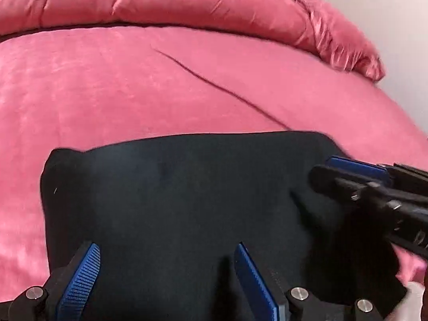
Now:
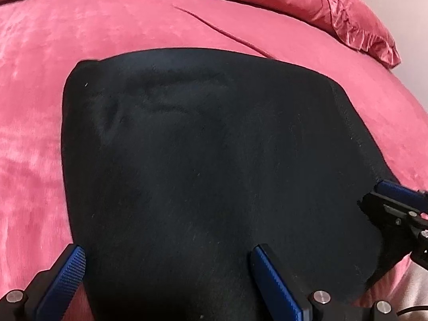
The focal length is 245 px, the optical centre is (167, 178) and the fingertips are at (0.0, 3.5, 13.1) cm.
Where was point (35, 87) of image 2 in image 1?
[14, 169]
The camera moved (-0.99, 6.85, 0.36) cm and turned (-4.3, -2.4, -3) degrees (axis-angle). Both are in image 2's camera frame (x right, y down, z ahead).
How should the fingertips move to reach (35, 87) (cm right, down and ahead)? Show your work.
Same point in image 1: (14, 169)
Lens distortion: too large to triangulate
Depth ≈ 24.1 cm
Right of the camera ≈ -15.3 cm
Down from the camera ≈ -10.5 cm
Offset = (right, down, depth) − fingertips = (-15.3, -10.5, 24.1) − (0.0, 3.5, 13.1) = (-15.3, -14.0, 11.0) cm
Would closing now pinch that exact spot? no
